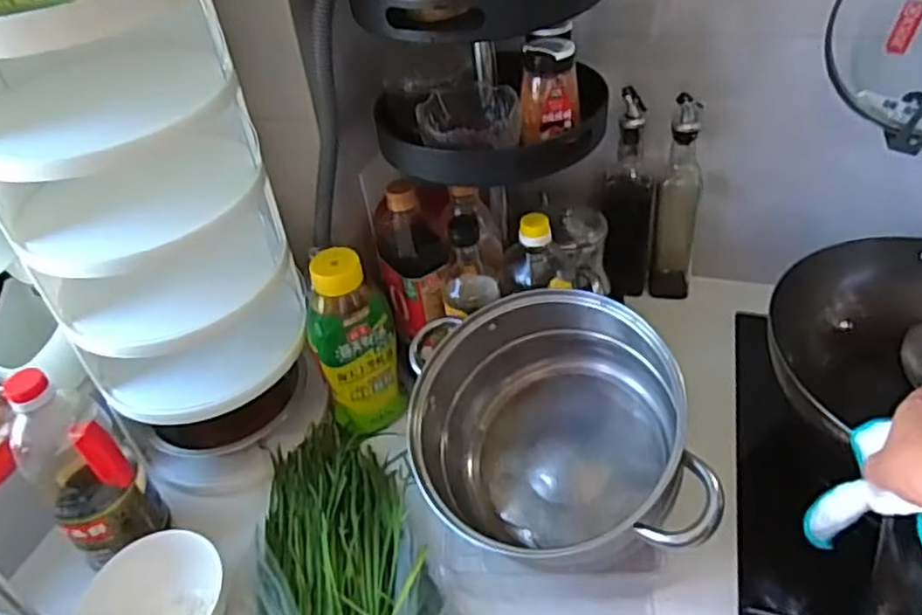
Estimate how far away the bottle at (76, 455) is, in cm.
64.5
